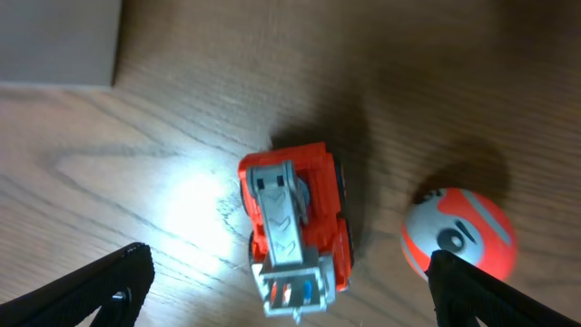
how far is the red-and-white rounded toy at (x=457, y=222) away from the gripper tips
102 millimeters.

